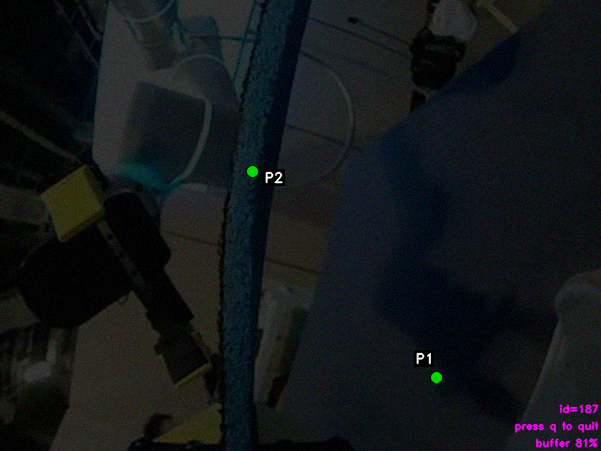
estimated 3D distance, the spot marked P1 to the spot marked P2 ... 393 mm
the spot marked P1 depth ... 367 mm
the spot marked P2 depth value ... 58 mm
